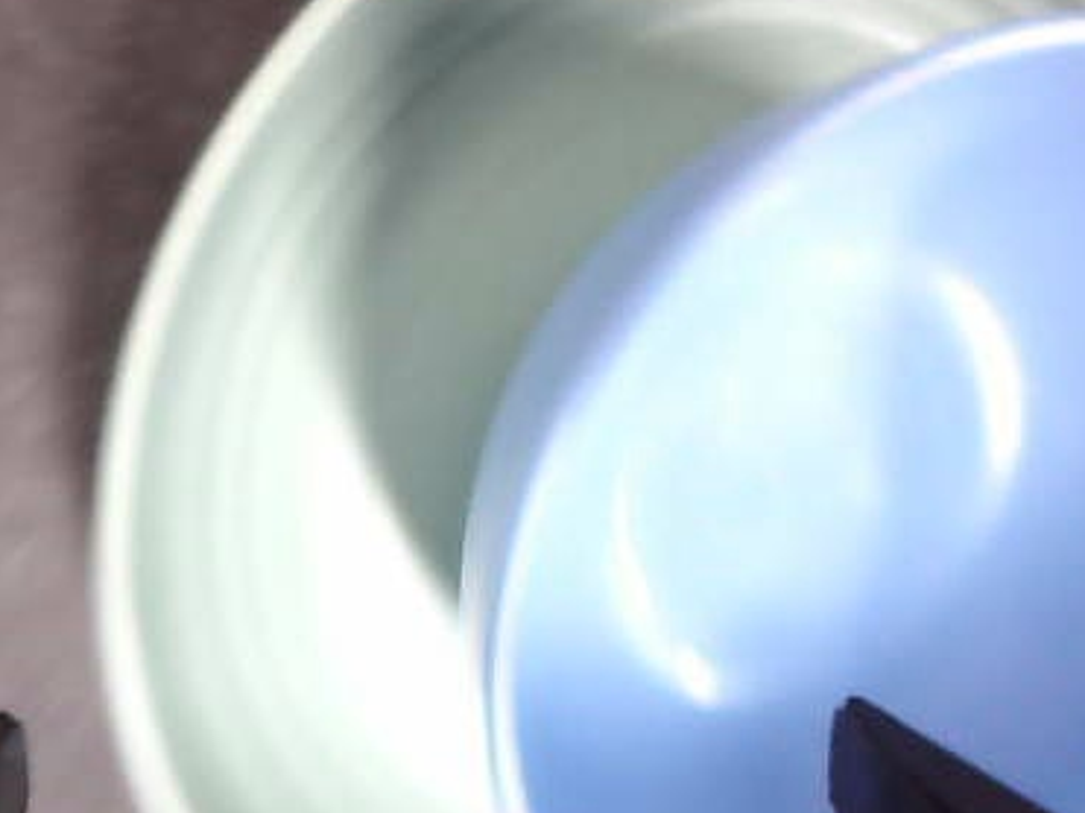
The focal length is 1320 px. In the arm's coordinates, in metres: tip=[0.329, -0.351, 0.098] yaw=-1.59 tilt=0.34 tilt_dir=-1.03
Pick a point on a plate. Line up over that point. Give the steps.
Plate: pixel (267, 603)
Spot straight below the gripper: (307, 561)
Gap right in the picture ≈ -0.006 m
Gap up in the picture ≈ -0.006 m
Picture right, in the arm's axes = (cos(yaw), sin(yaw)) = (cos(-1.59), sin(-1.59)) = (-0.019, -1.000)
Picture up, in the arm's axes = (-sin(yaw), cos(yaw)) = (1.000, -0.019)
Move = gap right × picture right + gap up × picture up = -0.006 × (-0.019, -1.000) + (-0.006) × (1.000, -0.019) = (-0.006, 0.006) m
Goal = tip + move = (0.329, -0.351) + (-0.006, 0.006) = (0.323, -0.345) m
Length of the move = √((-0.006)² + 0.006²) = 0.008 m
Lined up to begin with (within 0.02 m)? 0.008 < 0.02, so yes
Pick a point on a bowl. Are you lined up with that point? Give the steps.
Bowl: pixel (937, 539)
Spot straight below the gripper: (307, 561)
Gap right in the picture ≈ 0.099 m
Gap up in the picture ≈ -0.004 m
Picture right, in the arm's axes = (cos(yaw), sin(yaw)) = (cos(-1.59), sin(-1.59)) = (-0.019, -1.000)
Picture up, in the arm's axes = (-sin(yaw), cos(yaw)) = (1.000, -0.019)
Move = gap right × picture right + gap up × picture up = 0.099 × (-0.019, -1.000) + (-0.004) × (1.000, -0.019) = (-0.006, -0.099) m
Goal = tip + move = (0.329, -0.351) + (-0.006, -0.099) = (0.323, -0.450) m
Length of the move = √((-0.006)² + (-0.099)²) = 0.099 m
Lined up (within 0.02 m)? 0.099 ≥ 0.02, so no
